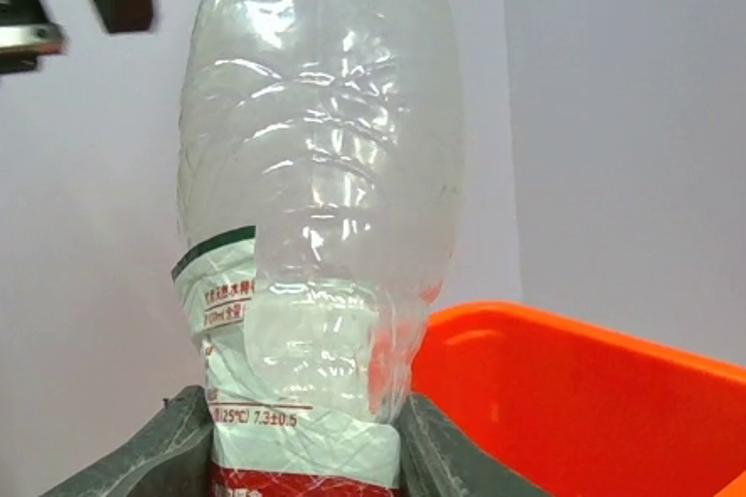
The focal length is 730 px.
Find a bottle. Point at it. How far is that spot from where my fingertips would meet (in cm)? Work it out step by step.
Where the fingertips would meet: at (303, 407), depth: about 14.9 cm
Bottle: at (320, 103), depth: about 11.7 cm
Ahead = object depth - fingertip depth = 11.7 - 14.9 = -3.2 cm
Right of the fingertips: about 0.3 cm
Down from the fingertips: about -5.2 cm
Distance = sqrt(ahead^2 + right^2 + down^2) = sqrt((-3.2)^2 + 0.3^2 + (-5.2)^2) = 6.1 cm
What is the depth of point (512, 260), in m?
1.08
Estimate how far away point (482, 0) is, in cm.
93.4
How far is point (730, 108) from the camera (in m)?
0.72
